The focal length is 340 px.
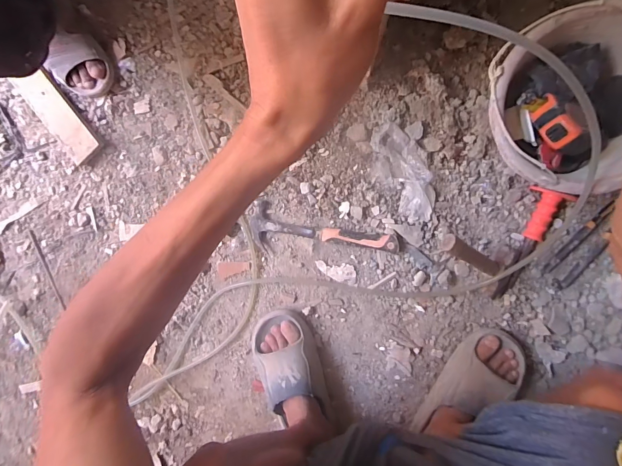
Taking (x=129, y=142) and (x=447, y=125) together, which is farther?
(x=129, y=142)

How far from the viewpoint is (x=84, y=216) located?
757mm

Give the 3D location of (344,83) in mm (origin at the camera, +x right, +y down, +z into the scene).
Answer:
(17, -75, 172)

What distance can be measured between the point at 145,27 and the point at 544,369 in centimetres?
105.8

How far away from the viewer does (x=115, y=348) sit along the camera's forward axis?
260 mm

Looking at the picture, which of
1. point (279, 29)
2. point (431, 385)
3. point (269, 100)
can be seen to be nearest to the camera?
point (279, 29)

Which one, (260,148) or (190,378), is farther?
(190,378)

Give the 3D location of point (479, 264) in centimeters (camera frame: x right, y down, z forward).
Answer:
(29.9, 5.6, 60.7)

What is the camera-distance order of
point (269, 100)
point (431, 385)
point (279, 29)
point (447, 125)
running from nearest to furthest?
point (279, 29), point (269, 100), point (447, 125), point (431, 385)

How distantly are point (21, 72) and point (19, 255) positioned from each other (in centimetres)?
55.3

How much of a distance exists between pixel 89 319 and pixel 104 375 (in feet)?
0.16

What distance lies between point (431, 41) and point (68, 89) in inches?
29.01

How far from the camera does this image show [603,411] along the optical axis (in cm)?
25.4

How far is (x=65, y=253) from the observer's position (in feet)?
2.55

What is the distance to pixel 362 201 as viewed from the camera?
2.215ft

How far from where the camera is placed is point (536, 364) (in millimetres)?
677

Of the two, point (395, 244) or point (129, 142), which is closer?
point (395, 244)

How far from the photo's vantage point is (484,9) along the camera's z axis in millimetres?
623

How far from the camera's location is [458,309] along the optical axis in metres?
0.68

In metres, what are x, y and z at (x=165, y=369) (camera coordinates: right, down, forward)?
(-0.322, 0.303, 0.756)

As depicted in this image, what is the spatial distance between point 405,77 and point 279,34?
0.55m

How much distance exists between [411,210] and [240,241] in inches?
13.82

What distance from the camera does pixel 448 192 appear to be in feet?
2.19
